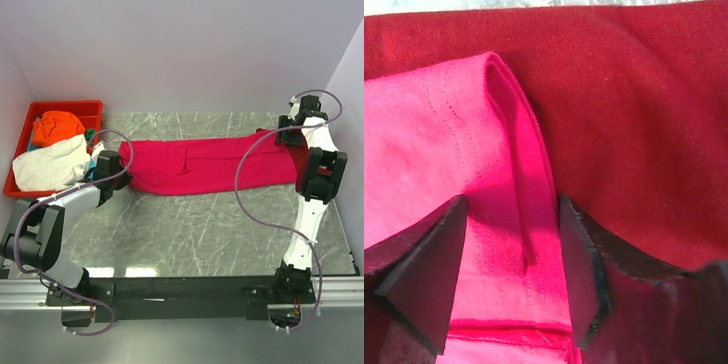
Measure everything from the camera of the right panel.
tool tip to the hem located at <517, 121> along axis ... 0.014 m
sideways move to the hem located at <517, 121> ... right 0.003 m
